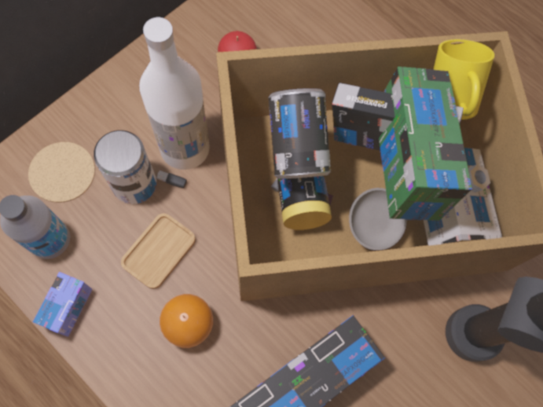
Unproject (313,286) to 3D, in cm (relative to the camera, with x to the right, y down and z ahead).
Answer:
(5.6, 11.2, 79.7)

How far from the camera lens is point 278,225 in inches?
34.52

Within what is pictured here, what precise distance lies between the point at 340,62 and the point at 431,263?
0.30 meters

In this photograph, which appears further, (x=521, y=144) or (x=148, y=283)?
(x=148, y=283)

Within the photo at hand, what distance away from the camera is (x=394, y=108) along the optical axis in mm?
756

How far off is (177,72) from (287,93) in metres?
0.14

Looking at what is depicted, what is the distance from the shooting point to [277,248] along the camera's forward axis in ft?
2.84

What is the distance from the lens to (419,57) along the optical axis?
822 millimetres

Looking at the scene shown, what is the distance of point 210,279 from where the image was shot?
0.85m

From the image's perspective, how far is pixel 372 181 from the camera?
0.91 meters

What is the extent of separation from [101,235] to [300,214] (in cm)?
29.6

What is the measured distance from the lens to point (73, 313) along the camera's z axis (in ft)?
2.62

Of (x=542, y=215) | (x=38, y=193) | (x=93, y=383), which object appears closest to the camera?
(x=542, y=215)

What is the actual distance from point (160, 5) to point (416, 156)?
0.60 meters

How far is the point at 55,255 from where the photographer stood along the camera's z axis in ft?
2.77

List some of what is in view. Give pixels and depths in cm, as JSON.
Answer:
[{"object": "tray", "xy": [158, 251], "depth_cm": 85.6}, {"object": "bottle", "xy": [33, 225], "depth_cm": 74.7}, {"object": "can", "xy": [299, 133], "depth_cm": 73.7}, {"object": "mug", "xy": [466, 71], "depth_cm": 75.2}]

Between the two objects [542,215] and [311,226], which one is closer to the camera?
[542,215]

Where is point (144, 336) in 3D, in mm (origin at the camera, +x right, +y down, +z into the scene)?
(-175, 184, 819)
